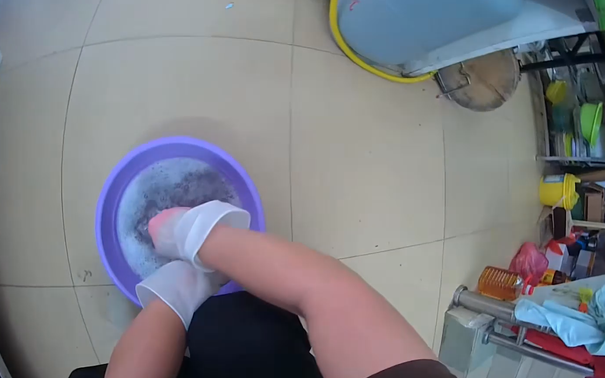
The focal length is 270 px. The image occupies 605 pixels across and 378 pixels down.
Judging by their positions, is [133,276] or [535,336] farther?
[535,336]

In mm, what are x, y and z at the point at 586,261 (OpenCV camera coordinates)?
(2656, 613, 1359)

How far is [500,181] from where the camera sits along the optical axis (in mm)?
1111

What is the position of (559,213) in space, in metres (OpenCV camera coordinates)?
(1.845, 0.124, 1.268)

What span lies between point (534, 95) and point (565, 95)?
0.32 metres

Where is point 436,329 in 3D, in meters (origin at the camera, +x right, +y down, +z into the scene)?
(0.555, 0.589, 0.912)

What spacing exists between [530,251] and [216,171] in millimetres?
1654

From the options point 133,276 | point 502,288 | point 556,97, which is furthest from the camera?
point 556,97

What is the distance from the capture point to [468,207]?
979 mm

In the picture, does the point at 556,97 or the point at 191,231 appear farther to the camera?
the point at 556,97

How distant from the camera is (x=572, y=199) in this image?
118.1 centimetres

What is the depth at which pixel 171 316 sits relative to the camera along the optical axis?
25.7 cm

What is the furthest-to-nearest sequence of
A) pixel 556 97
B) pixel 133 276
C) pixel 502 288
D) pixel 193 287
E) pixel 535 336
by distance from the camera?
pixel 556 97
pixel 502 288
pixel 535 336
pixel 133 276
pixel 193 287

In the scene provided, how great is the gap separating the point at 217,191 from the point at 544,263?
1805mm

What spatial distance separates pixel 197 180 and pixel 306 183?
0.29 metres

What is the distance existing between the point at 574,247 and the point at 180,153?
9.280ft

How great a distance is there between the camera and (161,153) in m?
0.50

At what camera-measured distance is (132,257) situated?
0.46 metres

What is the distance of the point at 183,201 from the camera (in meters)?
0.52

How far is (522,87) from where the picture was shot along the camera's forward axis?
1.27 m

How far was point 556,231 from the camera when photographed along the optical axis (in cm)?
130.8

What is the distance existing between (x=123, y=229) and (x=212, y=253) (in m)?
0.31

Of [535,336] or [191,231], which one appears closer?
[191,231]
